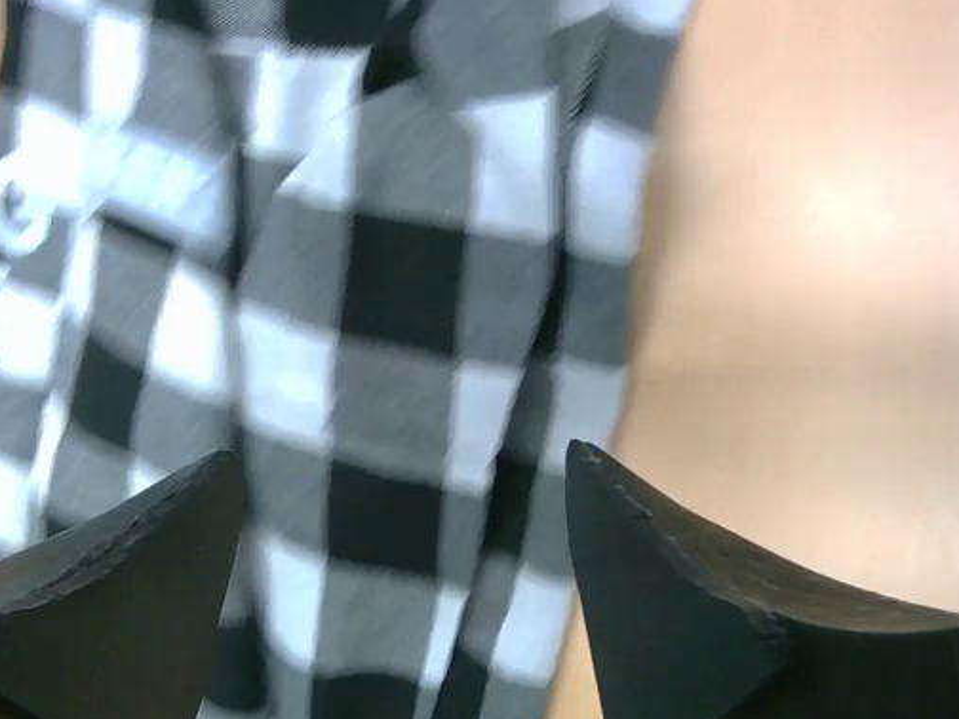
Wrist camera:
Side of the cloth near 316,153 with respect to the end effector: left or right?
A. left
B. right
A
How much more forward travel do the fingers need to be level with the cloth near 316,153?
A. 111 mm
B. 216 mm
A
